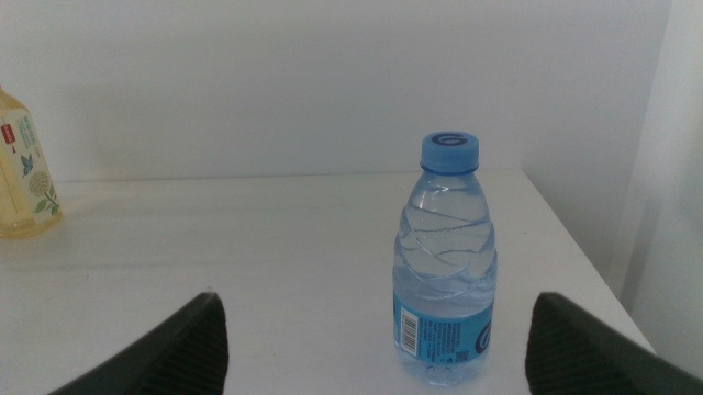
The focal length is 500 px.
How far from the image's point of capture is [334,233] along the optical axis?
0.51m

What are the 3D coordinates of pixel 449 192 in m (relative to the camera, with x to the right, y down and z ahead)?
(0.052, -0.002, 0.266)

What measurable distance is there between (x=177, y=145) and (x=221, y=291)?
0.28m

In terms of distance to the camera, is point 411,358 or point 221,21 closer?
point 411,358

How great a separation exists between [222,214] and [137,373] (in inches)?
19.20

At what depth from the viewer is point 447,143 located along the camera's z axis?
25.5 centimetres

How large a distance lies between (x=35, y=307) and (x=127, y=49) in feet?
1.03

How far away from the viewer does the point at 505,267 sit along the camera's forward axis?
44.0cm

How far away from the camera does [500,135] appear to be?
0.62m

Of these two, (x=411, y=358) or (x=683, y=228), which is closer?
(x=411, y=358)

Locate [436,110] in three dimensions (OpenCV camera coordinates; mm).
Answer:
(103, -105, 604)

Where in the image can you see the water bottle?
(445, 263)

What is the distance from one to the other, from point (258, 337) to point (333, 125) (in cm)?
31.7

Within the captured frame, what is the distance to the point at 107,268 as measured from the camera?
0.47m

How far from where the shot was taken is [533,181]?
645 millimetres

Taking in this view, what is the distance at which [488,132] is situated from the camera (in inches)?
24.23

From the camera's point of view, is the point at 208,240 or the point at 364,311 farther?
the point at 208,240

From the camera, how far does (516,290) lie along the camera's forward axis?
0.41m
